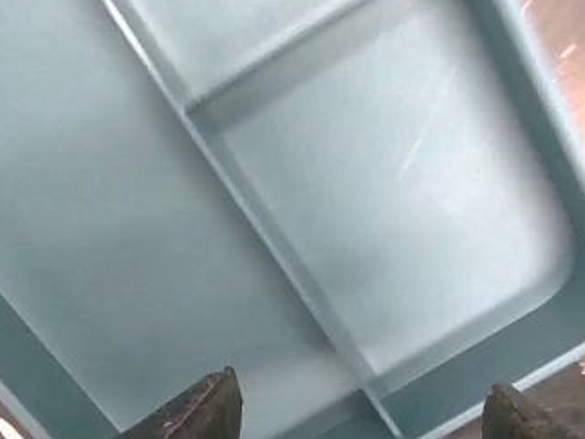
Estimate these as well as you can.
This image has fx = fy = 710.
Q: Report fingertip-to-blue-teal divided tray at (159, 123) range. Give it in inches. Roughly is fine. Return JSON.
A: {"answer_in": 3}
